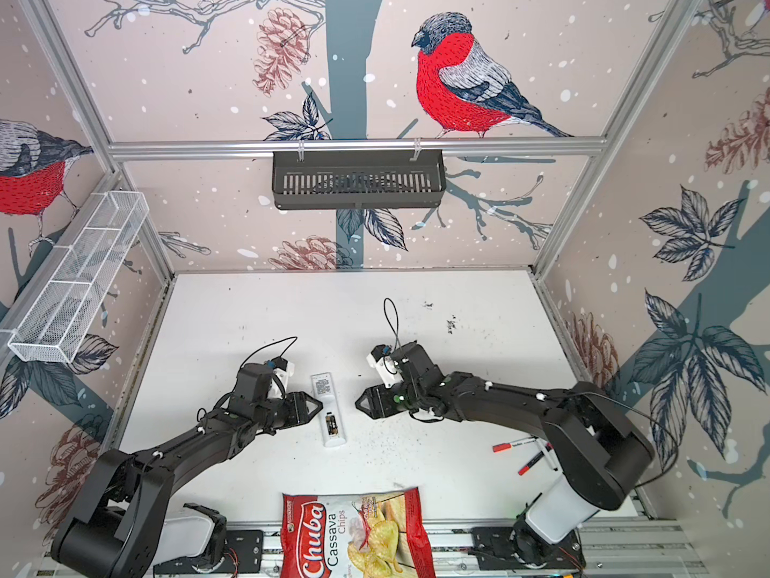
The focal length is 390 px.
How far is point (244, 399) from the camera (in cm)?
70.6
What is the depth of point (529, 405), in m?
0.529
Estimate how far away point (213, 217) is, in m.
1.144
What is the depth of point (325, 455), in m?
0.877
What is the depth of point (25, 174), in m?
0.745
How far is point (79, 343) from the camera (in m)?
0.701
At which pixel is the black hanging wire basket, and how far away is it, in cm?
(302, 183), 97.0 cm
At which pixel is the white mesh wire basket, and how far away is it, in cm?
(52, 329), 72.0 cm
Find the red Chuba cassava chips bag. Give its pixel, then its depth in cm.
(337, 544), 71.3 cm
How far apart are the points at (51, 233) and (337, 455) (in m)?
0.770
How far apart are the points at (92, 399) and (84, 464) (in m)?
0.144
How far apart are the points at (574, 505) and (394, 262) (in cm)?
86.1
